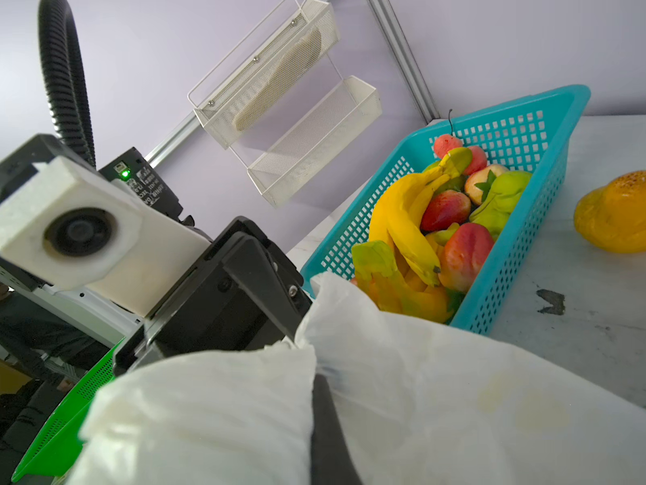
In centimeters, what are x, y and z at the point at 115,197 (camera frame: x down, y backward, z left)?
(-1.6, -9.5, 7.7)

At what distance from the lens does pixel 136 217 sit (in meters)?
0.105

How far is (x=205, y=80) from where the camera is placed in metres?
0.602

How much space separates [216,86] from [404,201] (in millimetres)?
514

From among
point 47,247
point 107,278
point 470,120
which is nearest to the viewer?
point 47,247

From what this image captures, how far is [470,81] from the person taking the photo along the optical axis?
0.600 meters

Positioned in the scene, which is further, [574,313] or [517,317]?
[517,317]

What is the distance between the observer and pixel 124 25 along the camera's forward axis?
528 millimetres

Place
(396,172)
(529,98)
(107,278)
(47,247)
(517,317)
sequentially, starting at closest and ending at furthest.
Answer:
(47,247) < (107,278) < (517,317) < (529,98) < (396,172)

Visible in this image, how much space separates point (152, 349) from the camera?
0.120 meters

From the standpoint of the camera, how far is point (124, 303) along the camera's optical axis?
131 mm

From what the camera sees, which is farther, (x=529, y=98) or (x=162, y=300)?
(x=529, y=98)

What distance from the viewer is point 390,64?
710mm

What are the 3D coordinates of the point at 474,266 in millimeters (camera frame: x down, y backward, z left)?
(23, -292, -154)

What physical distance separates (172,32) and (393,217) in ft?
1.989

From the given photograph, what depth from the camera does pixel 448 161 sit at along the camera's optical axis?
41.2 centimetres

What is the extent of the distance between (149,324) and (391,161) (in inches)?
18.23

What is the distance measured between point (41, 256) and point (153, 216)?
0.146 ft

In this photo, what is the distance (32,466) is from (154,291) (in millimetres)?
919

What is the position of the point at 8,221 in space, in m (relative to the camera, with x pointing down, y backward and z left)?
(-0.006, -0.076, 0.096)

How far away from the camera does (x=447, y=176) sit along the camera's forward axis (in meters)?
0.425

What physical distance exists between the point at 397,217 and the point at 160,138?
58.5 centimetres
